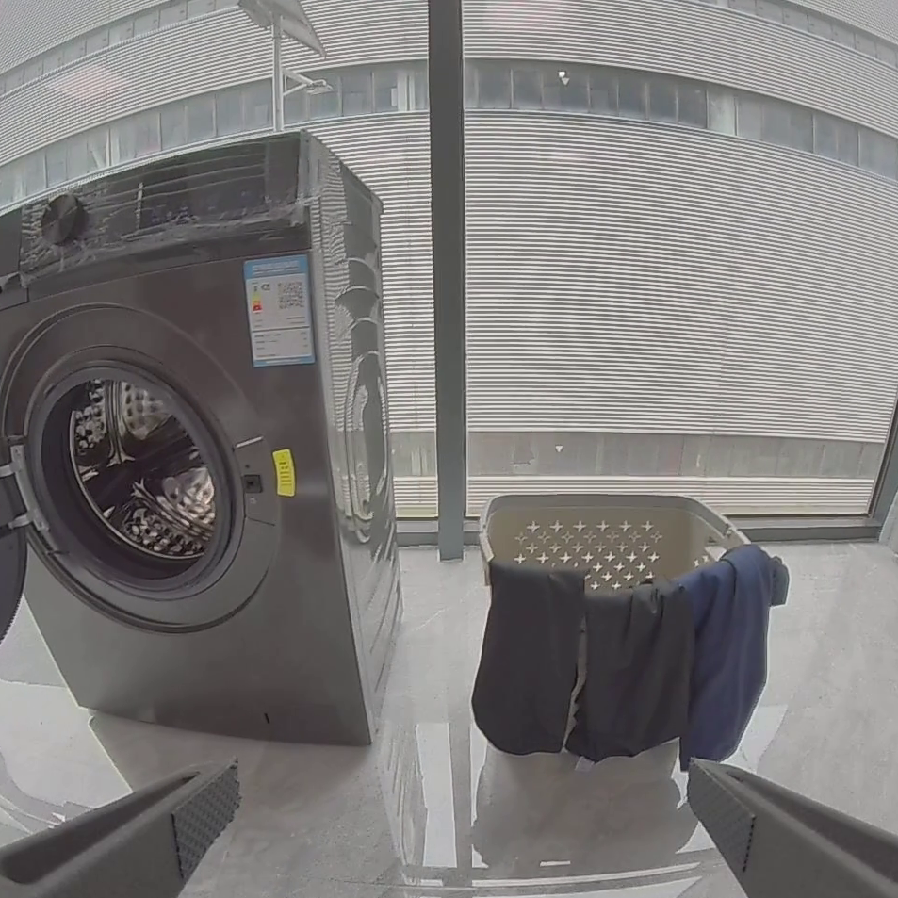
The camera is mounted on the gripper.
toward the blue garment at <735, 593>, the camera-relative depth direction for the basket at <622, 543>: closer
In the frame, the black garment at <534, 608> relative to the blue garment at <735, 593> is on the left.
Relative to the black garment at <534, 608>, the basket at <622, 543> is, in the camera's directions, 198 millimeters to the right, 64 millimeters up and 255 millimeters forward.
